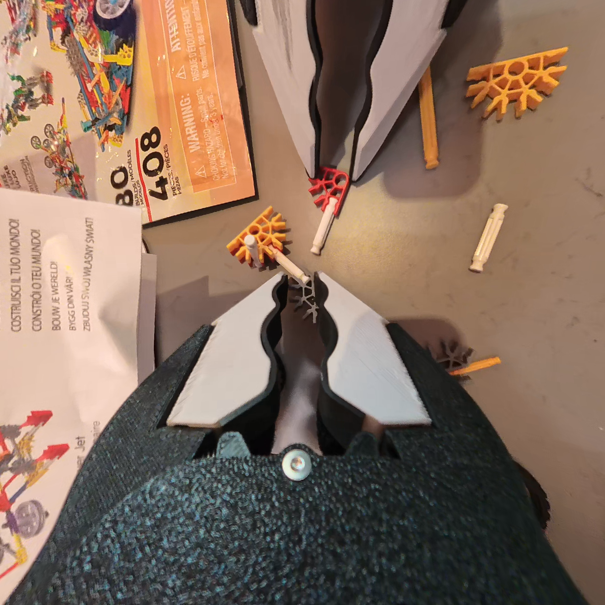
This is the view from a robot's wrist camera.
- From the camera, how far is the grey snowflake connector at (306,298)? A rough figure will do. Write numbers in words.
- sixteen centimetres
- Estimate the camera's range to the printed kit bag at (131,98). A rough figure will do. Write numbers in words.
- eighteen centimetres
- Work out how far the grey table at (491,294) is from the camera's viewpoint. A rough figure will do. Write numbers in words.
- thirteen centimetres
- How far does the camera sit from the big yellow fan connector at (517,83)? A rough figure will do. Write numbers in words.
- twelve centimetres
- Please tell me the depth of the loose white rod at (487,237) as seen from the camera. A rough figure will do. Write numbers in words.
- thirteen centimetres
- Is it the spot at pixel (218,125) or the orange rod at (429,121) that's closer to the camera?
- the orange rod at (429,121)
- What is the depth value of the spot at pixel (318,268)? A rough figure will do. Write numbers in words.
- sixteen centimetres
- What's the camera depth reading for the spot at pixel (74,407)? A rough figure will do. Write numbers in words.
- six centimetres
